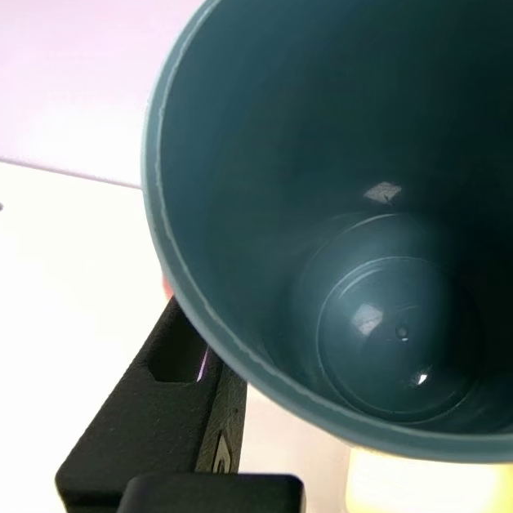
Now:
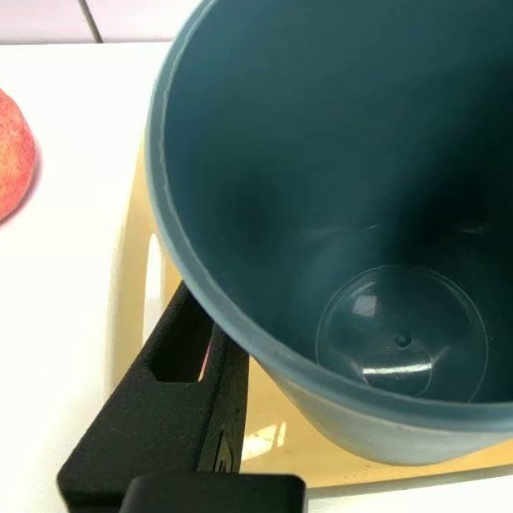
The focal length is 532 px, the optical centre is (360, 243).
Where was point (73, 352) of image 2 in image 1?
[255, 438]
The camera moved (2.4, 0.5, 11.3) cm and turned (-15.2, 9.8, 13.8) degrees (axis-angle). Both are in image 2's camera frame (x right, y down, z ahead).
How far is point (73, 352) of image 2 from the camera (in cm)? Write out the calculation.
Match in image 1: (255, 438)
Lens distortion: small
Corrected for the turn = (255, 438) rotated by (15.2, -9.8, -13.8) degrees = (200, 324)
Shift in x = 200 - 73 = 127 px
Pixels from centre = 200 - 360 = -160 px
Depth = (focal length * move right - pixels from centre * move ahead) / shift = (532 * 2.4 - (-160) * 11.3) / 127 = (1276.8 - (-1808)) / 127 = 3084.8 / 127 = 24.3 cm
